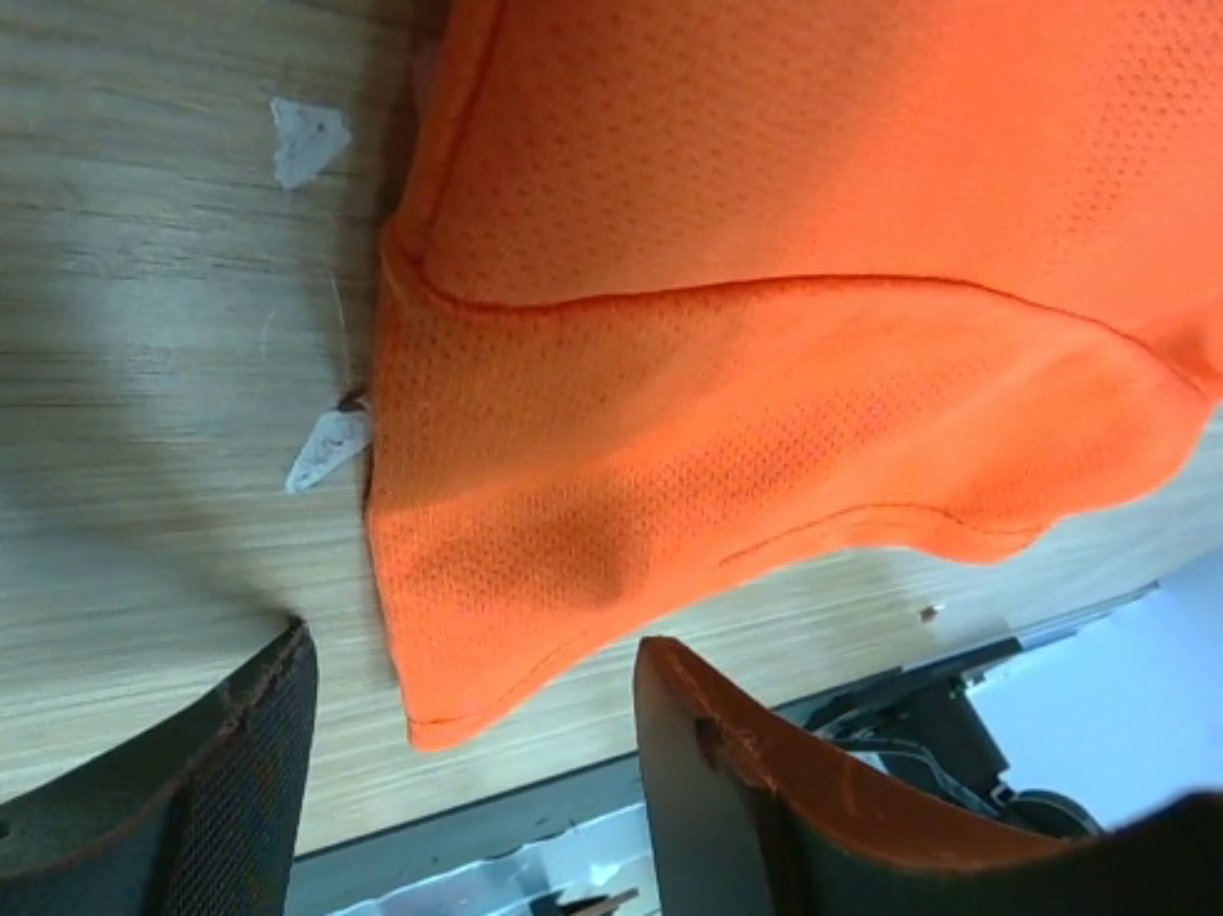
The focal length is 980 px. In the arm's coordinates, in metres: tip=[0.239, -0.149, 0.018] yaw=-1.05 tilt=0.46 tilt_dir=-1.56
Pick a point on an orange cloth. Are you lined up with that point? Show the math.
Orange cloth: at (812, 235)
Spot straight below the gripper: (468, 617)
Error right in the image ≈ 0.033 m
Error up in the image ≈ 0.074 m
Image right, in the arm's axes = (cos(yaw), sin(yaw)) = (cos(-1.05), sin(-1.05)) = (0.498, -0.867)
Image up, in the arm's axes = (-sin(yaw), cos(yaw)) = (0.867, 0.498)
Move = error right * image right + error up * image up = 0.033 * (0.498, -0.867) + 0.074 * (0.867, 0.498) = (0.081, 0.008) m
Goal = tip + move = (0.239, -0.149) + (0.081, 0.008) = (0.320, -0.141) m
Distance to move = sqrt(0.081^2 + 0.008^2) = 0.081 m
Lined up (within 0.02 m)? 0.081 >= 0.02, so no
